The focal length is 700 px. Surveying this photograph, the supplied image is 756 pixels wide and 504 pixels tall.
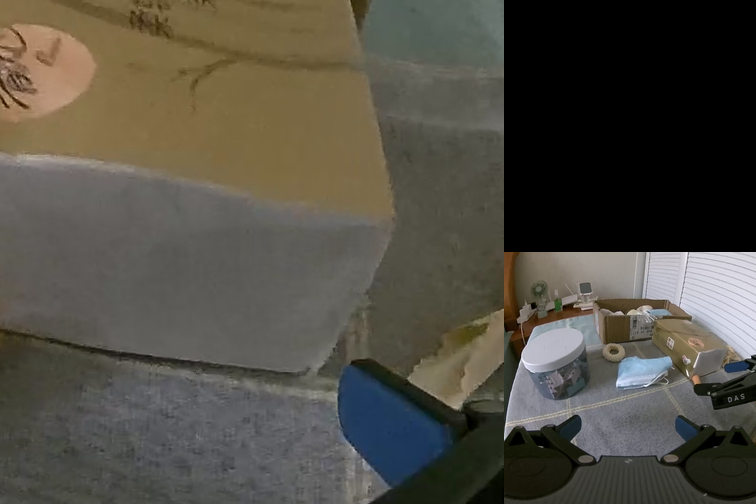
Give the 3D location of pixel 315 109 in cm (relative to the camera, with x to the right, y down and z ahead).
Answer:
(1.4, -3.0, 14.8)

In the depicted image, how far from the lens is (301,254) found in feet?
0.456

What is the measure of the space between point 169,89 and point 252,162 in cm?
2.4

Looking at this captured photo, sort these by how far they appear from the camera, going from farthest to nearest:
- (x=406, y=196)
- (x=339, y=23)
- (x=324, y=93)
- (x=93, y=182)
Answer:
1. (x=406, y=196)
2. (x=339, y=23)
3. (x=324, y=93)
4. (x=93, y=182)

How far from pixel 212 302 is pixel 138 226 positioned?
0.026 metres

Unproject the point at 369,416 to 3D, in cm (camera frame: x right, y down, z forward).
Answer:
(2.2, 2.9, 12.5)

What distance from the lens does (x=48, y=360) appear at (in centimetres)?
16.1

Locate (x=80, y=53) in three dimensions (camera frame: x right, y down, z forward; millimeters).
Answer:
(-35, -42, 142)

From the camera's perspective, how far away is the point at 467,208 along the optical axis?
22.6 cm

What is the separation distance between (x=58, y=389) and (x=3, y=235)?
0.042m

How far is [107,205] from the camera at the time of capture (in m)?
0.130

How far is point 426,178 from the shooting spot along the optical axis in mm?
232

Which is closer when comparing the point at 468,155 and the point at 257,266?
the point at 257,266

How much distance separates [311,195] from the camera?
5.21 inches

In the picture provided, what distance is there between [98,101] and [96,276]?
36 mm

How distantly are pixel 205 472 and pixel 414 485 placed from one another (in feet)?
0.282

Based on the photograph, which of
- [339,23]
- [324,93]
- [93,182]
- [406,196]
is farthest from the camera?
[406,196]

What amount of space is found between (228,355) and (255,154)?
5.3 centimetres

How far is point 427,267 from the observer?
0.680ft

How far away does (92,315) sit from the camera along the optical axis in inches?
6.09

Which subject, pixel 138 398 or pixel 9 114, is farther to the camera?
pixel 138 398

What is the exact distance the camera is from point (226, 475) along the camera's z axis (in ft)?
0.506

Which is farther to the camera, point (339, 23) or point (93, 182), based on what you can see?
point (339, 23)
